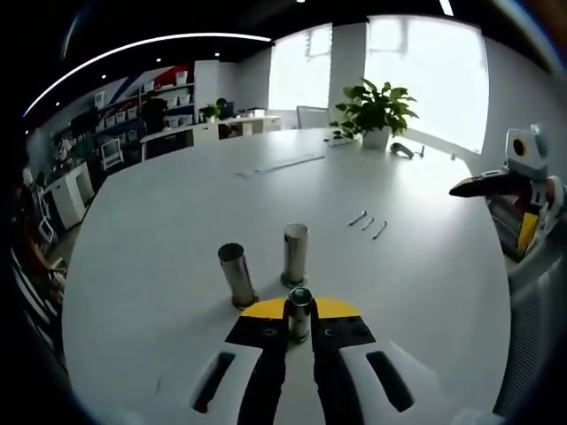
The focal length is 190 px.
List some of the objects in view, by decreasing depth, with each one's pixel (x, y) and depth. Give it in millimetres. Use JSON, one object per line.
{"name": "white cabinet", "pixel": [269, 124], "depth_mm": 2919}
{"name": "green potted plant", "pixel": [211, 112], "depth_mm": 2559}
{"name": "white desk", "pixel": [205, 133], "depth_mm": 2311}
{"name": "white cabinet", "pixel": [202, 134], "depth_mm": 2283}
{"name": "office chair", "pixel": [308, 117], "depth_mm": 1590}
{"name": "green potted plant", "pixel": [371, 113], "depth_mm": 718}

